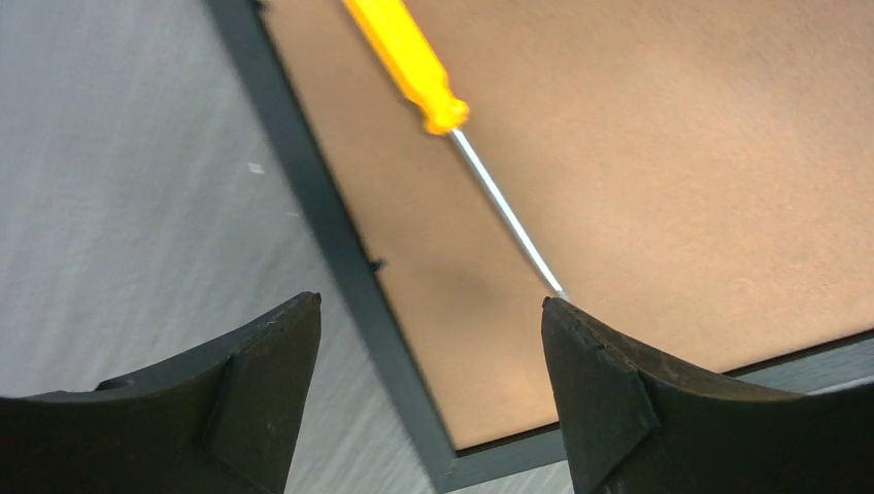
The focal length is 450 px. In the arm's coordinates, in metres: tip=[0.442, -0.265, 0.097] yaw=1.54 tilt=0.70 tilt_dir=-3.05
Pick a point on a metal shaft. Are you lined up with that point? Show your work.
Metal shaft: at (457, 134)
Spot straight below the gripper: (443, 268)
Gap right in the image ≈ 0.005 m
Gap up in the image ≈ 0.059 m
Image right, in the arm's axes = (cos(yaw), sin(yaw)) = (cos(1.54), sin(1.54)) = (0.031, 1.000)
Image up, in the arm's axes = (-sin(yaw), cos(yaw)) = (-1.000, 0.031)
Move = gap right × image right + gap up × image up = 0.005 × (0.031, 1.000) + 0.059 × (-1.000, 0.031) = (-0.059, 0.007) m
Target = tip + move = (0.442, -0.265) + (-0.059, 0.007) = (0.383, -0.258) m
Distance to move = √((-0.059)² + 0.007²) = 0.059 m
Lined up (within 0.02 m)? 0.059 ≥ 0.02, so no
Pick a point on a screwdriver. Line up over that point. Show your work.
Screwdriver: at (383, 20)
Spot straight below the gripper: (443, 268)
Gap right in the image ≈ -0.023 m
Gap up in the image ≈ 0.102 m
Image right, in the arm's axes = (cos(yaw), sin(yaw)) = (cos(1.54), sin(1.54)) = (0.031, 1.000)
Image up, in the arm's axes = (-sin(yaw), cos(yaw)) = (-1.000, 0.031)
Move = gap right × image right + gap up × image up = -0.023 × (0.031, 1.000) + 0.102 × (-1.000, 0.031) = (-0.103, -0.020) m
Target = tip + move = (0.442, -0.265) + (-0.103, -0.020) = (0.339, -0.285) m
Distance to move = √((-0.103)² + (-0.020)²) = 0.105 m
Already lined up (within 0.02 m)? 0.105 ≥ 0.02, so no
